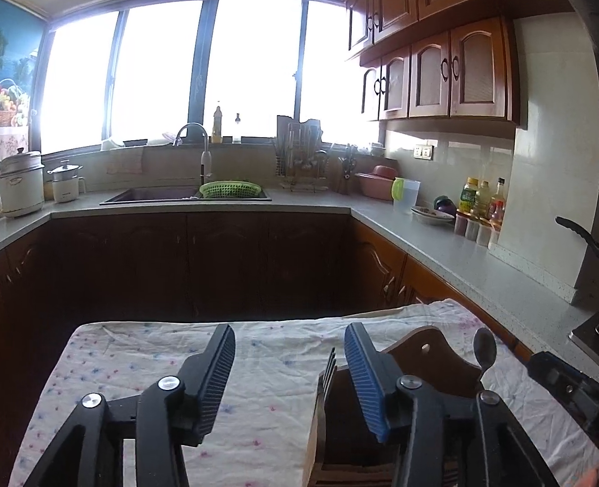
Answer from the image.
<question>Find the green basket and give the pixel.</question>
<answer>column 229, row 189</answer>
<question>Find the distance between pixel column 326, row 33 and the camera. I need it in meters. Roughly is fine. Number only.</question>
<answer>1.7</answer>
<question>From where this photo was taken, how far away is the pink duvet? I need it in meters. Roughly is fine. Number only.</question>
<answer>Not found.</answer>
<question>At what distance from the camera does pixel column 100, row 301 appear? I need it in meters. Roughly is fine. Number only.</question>
<answer>1.2</answer>
